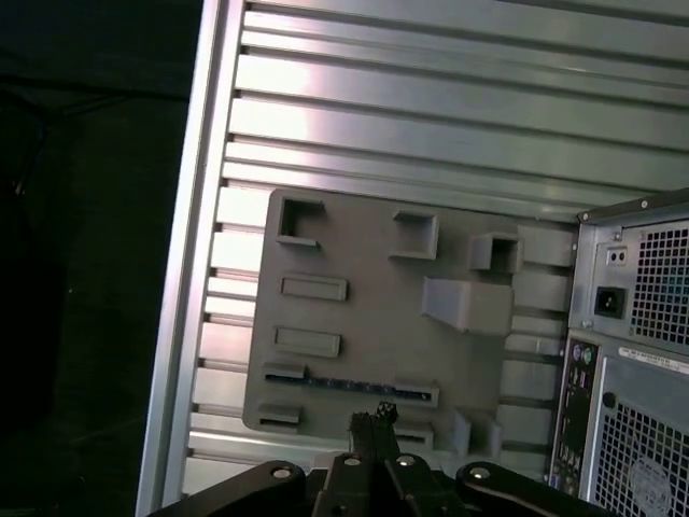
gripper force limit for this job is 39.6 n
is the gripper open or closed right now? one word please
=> closed
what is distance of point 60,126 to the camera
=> 1178 millimetres
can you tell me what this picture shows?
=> a black robot gripper over a grey board with raised holders and slots, on a silver grooved metal surface next to the back of a computer case.
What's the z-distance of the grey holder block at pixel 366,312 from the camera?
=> 365 millimetres
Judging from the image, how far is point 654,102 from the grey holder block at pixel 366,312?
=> 321 millimetres
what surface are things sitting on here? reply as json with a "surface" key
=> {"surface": "silver grooved metal table"}
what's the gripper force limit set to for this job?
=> the gripper force limit is 39.6 n.
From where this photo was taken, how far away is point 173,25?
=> 1179 millimetres
